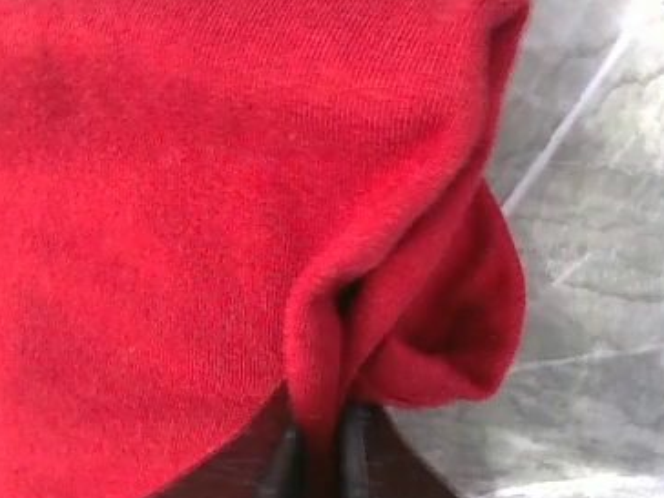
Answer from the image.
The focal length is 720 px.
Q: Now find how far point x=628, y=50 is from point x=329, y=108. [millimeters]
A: My estimate is 47 millimeters.
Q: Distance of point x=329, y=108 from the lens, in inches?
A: Estimated at 4.5 inches.
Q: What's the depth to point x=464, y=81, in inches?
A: Around 4.2 inches.
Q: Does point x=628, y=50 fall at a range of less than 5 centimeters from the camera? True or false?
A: False.
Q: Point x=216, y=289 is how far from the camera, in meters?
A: Maybe 0.141 meters.
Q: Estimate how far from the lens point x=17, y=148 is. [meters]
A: Roughly 0.143 meters.
